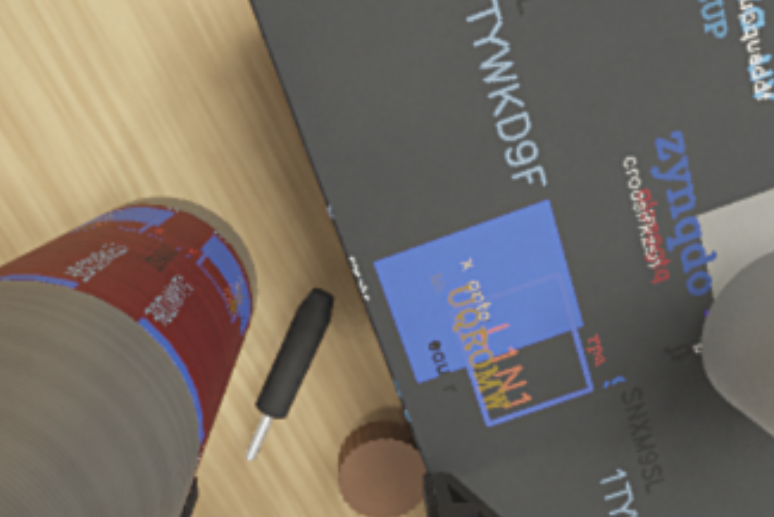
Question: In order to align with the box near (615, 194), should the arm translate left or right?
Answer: Right

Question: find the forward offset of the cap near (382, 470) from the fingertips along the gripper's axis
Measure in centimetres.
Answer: 3.4 cm

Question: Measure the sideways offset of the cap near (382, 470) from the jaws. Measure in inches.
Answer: Right 0.8 in

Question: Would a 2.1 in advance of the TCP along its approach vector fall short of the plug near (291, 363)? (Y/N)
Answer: N

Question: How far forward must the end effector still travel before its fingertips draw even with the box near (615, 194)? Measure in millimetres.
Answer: 8 mm

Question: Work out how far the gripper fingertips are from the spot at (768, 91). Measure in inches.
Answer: 5.4 in

